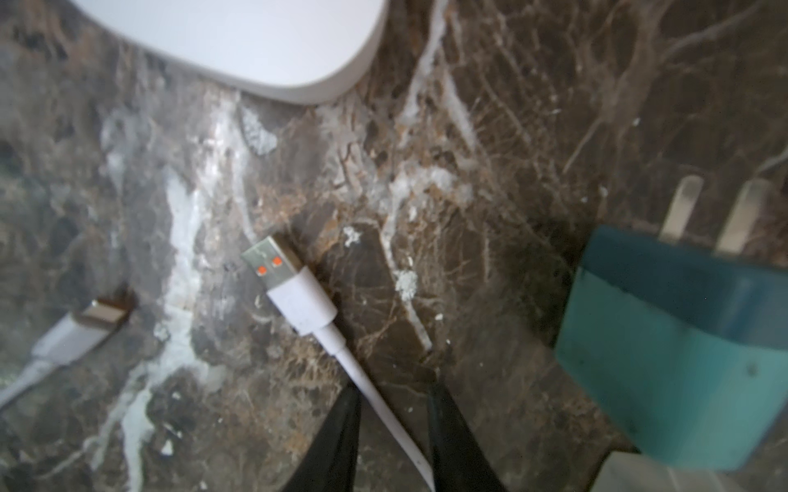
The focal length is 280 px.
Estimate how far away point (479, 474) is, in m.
0.060
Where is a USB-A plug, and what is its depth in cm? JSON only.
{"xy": [276, 266], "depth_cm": 7.8}
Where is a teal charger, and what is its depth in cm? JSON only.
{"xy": [670, 361], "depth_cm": 6.1}
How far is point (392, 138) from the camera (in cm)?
7.8
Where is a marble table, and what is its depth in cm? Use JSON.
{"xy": [490, 127], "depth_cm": 7.9}
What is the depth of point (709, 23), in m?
0.078
